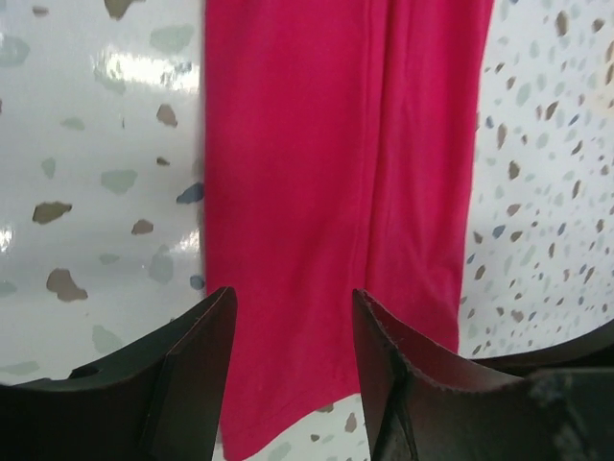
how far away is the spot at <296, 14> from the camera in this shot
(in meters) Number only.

0.193

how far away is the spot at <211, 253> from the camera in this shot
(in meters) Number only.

0.205

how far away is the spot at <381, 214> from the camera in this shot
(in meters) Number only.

0.255

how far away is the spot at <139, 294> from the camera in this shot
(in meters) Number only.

0.192

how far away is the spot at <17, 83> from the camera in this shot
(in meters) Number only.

0.146

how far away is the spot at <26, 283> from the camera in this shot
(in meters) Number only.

0.165

